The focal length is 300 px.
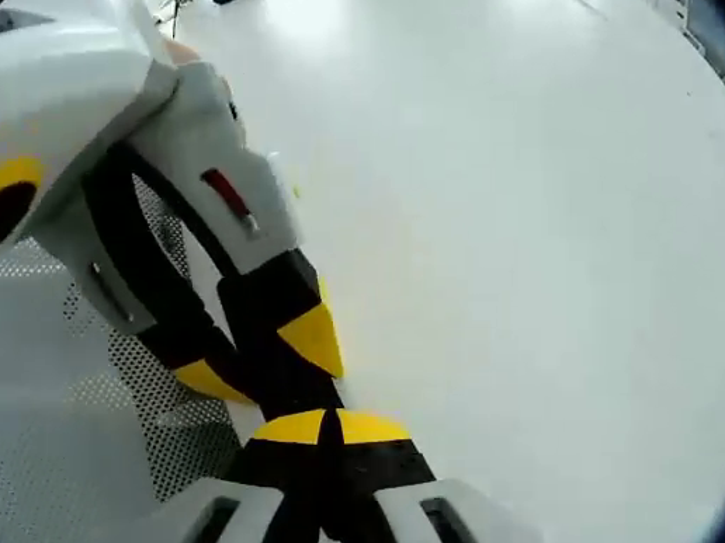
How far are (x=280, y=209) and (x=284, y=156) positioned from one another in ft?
0.372

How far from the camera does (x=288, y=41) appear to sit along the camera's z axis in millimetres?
219

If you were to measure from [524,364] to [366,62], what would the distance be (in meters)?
0.230

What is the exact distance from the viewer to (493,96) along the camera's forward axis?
16.5cm

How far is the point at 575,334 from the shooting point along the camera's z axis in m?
0.122

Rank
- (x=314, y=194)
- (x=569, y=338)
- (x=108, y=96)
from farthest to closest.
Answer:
(x=314, y=194) → (x=569, y=338) → (x=108, y=96)

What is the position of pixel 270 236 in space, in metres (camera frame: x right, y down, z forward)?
(-0.028, -0.011, 0.086)

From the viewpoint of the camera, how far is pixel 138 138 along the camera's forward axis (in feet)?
0.193

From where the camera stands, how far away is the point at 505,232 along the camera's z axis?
0.466 ft

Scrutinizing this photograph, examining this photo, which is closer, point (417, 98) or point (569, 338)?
point (569, 338)

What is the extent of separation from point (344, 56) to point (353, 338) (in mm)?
217

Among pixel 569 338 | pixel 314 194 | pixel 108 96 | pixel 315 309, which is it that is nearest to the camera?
pixel 108 96

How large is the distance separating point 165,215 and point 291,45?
0.644 feet

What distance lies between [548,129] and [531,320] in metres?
0.126

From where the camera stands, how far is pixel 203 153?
69 millimetres

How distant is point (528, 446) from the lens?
113 millimetres

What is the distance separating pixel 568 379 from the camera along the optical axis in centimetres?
11.8

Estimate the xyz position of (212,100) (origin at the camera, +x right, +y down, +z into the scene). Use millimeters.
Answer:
(-38, -46, 61)

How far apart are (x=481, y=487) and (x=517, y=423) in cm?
3.8

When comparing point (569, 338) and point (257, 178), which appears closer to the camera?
point (257, 178)

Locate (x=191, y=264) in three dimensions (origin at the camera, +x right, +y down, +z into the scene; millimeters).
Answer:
(-110, -5, 169)

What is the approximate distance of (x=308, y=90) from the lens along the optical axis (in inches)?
7.56

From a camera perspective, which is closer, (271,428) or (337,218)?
(271,428)
